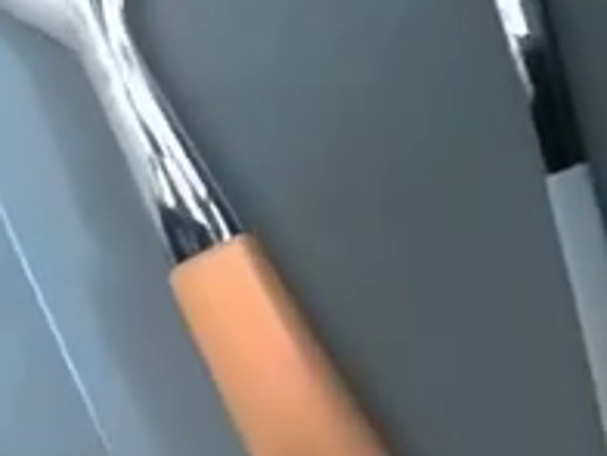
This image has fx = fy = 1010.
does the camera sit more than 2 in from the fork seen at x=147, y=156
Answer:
Yes.
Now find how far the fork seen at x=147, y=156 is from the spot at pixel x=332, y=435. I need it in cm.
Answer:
Best guess: 4 cm.
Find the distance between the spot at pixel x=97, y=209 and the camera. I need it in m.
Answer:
I'd say 0.12 m.
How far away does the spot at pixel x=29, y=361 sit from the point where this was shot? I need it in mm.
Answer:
Its depth is about 119 mm.
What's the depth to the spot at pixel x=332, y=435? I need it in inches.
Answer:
It's roughly 4 in from the lens.
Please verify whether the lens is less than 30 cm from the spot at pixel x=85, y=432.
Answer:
Yes.
